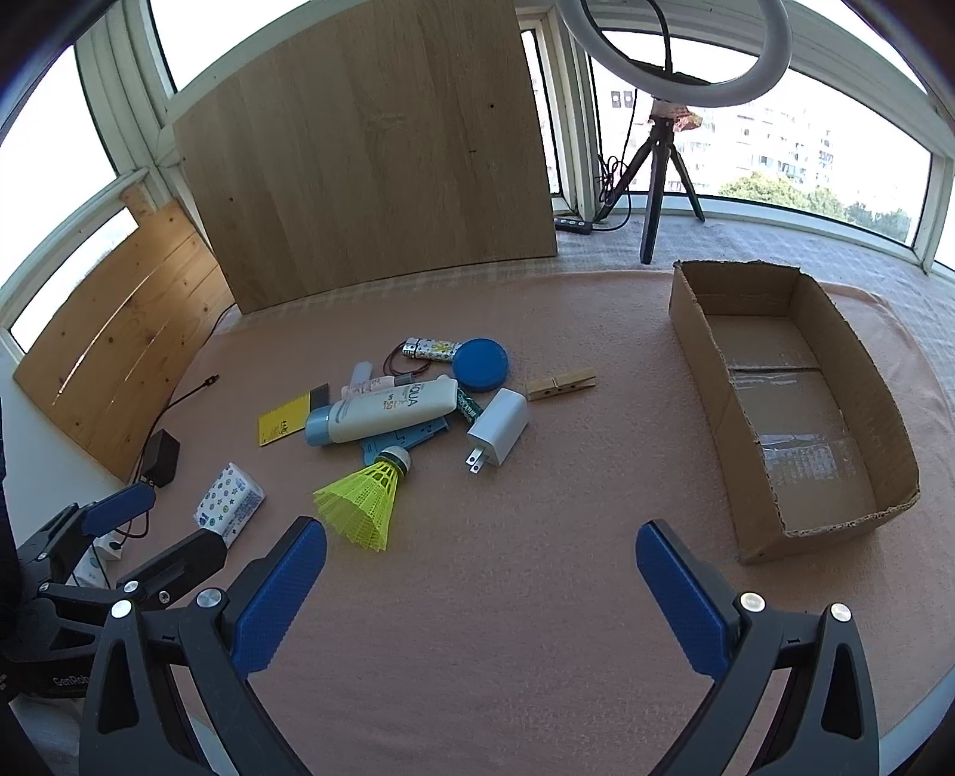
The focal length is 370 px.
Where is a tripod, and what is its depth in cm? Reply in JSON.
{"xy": [658, 144], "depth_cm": 32.5}
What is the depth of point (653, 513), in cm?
22.7
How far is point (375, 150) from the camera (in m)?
0.358
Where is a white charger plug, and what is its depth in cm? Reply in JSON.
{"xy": [502, 421], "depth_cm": 25.8}
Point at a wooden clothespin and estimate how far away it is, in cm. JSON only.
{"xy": [585, 378], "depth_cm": 29.3}
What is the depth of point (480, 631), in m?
0.206
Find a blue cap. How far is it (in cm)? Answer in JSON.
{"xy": [478, 365], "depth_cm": 31.9}
